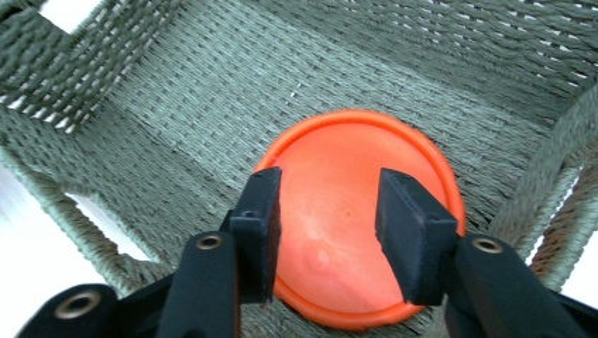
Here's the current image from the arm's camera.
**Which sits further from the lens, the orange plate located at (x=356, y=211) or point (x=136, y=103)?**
Point (x=136, y=103) is further.

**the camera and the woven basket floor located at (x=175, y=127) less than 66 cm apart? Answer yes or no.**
Yes.

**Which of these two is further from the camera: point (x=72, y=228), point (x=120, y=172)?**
That would be point (x=120, y=172).

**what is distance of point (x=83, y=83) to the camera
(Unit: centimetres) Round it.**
The camera is 30 cm from point (x=83, y=83).

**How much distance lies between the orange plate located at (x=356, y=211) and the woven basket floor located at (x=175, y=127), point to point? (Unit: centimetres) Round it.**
My estimate is 19 cm.

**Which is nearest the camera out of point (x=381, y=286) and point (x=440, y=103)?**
That would be point (x=381, y=286).

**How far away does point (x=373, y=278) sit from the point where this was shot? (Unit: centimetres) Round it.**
I'd say 21 cm.

